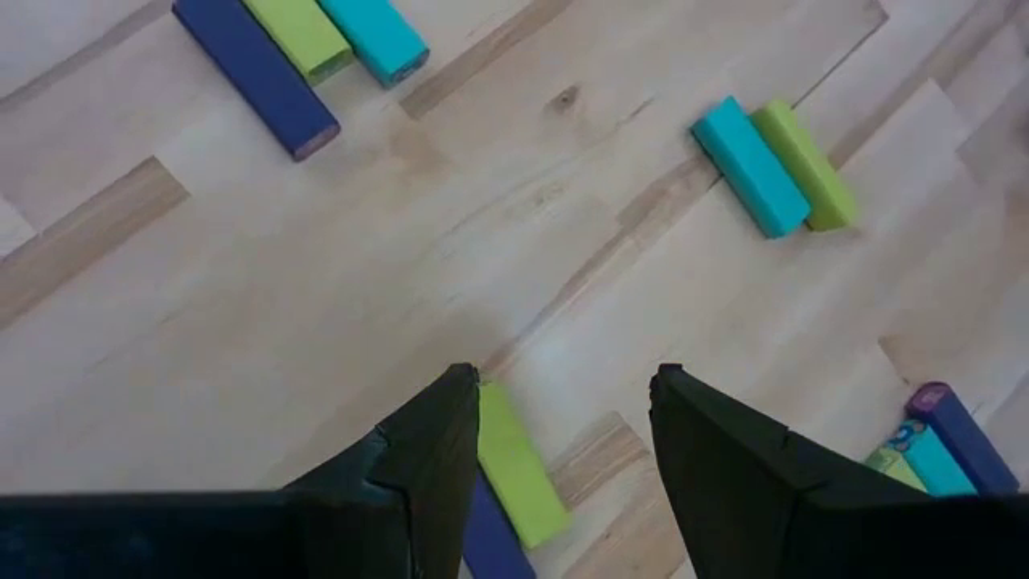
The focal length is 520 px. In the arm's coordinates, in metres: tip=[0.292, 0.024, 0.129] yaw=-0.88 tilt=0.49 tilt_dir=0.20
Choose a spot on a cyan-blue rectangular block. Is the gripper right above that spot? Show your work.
Cyan-blue rectangular block: at (727, 134)
Going straight down, the gripper lands at: (469, 358)
Error right in the image ≈ 0.129 m
Error up in the image ≈ 0.112 m
Image right, in the arm's axes = (cos(yaw), sin(yaw)) = (cos(-0.88), sin(-0.88)) = (0.637, -0.771)
Image up, in the arm's axes = (-sin(yaw), cos(yaw)) = (0.771, 0.637)
Move = error right · image right + error up · image up = 0.129 · (0.637, -0.771) + 0.112 · (0.771, 0.637) = (0.169, -0.028) m
New position = tip + move = (0.292, 0.024) + (0.169, -0.028) = (0.461, -0.004) m
Length of the move = √(0.169² + (-0.028)²) = 0.171 m
Lined up (within 0.02 m)? 0.171 ≥ 0.02, so no
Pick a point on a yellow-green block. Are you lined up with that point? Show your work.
Yellow-green block: at (788, 137)
Going straight down, the gripper lands at: (469, 358)
Error right in the image ≈ 0.159 m
Error up in the image ≈ 0.111 m
Image right, in the arm's axes = (cos(yaw), sin(yaw)) = (cos(-0.88), sin(-0.88)) = (0.637, -0.771)
Image up, in the arm's axes = (-sin(yaw), cos(yaw)) = (0.771, 0.637)
Move = error right · image right + error up · image up = 0.159 · (0.637, -0.771) + 0.111 · (0.771, 0.637) = (0.187, -0.052) m
New position = tip + move = (0.292, 0.024) + (0.187, -0.052) = (0.479, -0.028) m
Length of the move = √(0.187² + (-0.052)²) = 0.194 m
Lined up (within 0.02 m)? 0.194 ≥ 0.02, so no
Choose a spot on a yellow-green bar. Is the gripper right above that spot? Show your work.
Yellow-green bar: at (309, 39)
Going straight down, the gripper lands at: (469, 358)
Error right in the image ≈ -0.073 m
Error up in the image ≈ 0.137 m
Image right, in the arm's axes = (cos(yaw), sin(yaw)) = (cos(-0.88), sin(-0.88)) = (0.637, -0.771)
Image up, in the arm's axes = (-sin(yaw), cos(yaw)) = (0.771, 0.637)
Move = error right · image right + error up · image up = -0.073 · (0.637, -0.771) + 0.137 · (0.771, 0.637) = (0.059, 0.144) m
New position = tip + move = (0.292, 0.024) + (0.059, 0.144) = (0.351, 0.168) m
Length of the move = √(0.059² + 0.144²) = 0.156 m
Lined up (within 0.02 m)? 0.156 ≥ 0.02, so no
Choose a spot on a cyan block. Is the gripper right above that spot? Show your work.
Cyan block: at (391, 49)
Going straight down, the gripper lands at: (469, 358)
Error right in the image ≈ -0.038 m
Error up in the image ≈ 0.136 m
Image right, in the arm's axes = (cos(yaw), sin(yaw)) = (cos(-0.88), sin(-0.88)) = (0.637, -0.771)
Image up, in the arm's axes = (-sin(yaw), cos(yaw)) = (0.771, 0.637)
Move = error right · image right + error up · image up = -0.038 · (0.637, -0.771) + 0.136 · (0.771, 0.637) = (0.081, 0.116) m
New position = tip + move = (0.292, 0.024) + (0.081, 0.116) = (0.373, 0.140) m
Length of the move = √(0.081² + 0.116²) = 0.141 m
Lined up (within 0.02 m)? 0.141 ≥ 0.02, so no
